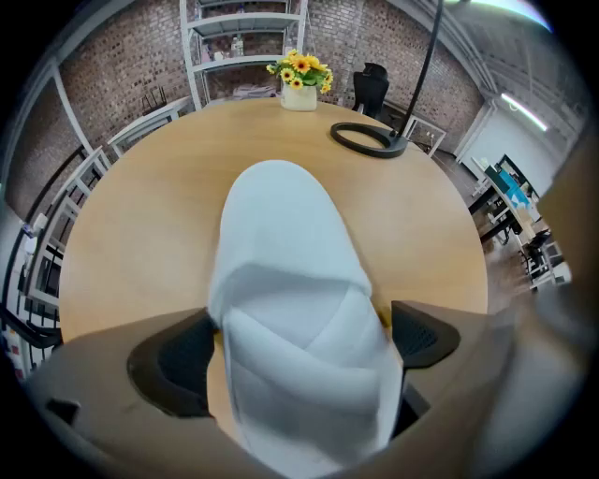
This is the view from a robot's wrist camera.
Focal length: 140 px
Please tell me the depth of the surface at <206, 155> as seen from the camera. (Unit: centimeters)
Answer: 21.7 centimeters
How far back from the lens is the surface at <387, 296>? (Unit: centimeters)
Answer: 12.4 centimeters
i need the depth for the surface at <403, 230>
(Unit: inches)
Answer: 6.5 inches
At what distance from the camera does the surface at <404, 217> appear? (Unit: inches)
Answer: 7.0 inches
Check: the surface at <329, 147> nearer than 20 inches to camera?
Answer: yep
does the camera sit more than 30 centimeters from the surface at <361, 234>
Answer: nope
